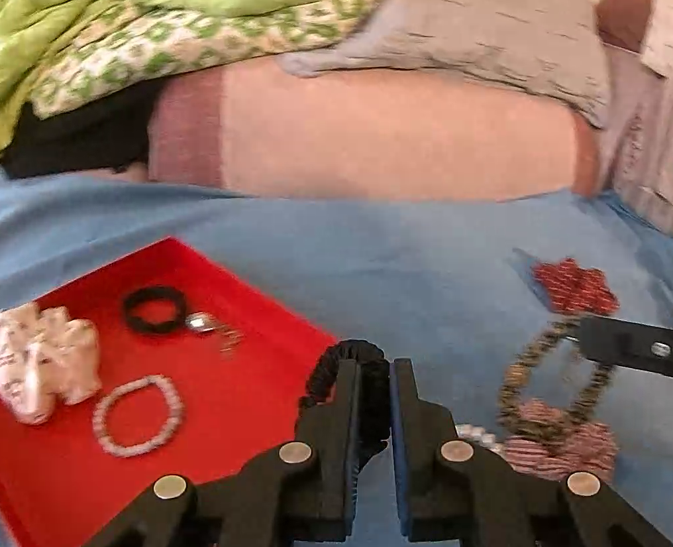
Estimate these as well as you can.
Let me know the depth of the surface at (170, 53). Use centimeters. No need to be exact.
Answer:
44 cm
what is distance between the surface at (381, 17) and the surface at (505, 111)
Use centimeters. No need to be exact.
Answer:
26 cm
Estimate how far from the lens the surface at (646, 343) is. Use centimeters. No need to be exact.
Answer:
13 cm
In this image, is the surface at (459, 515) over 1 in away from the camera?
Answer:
Yes
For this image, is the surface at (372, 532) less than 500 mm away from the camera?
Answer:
Yes
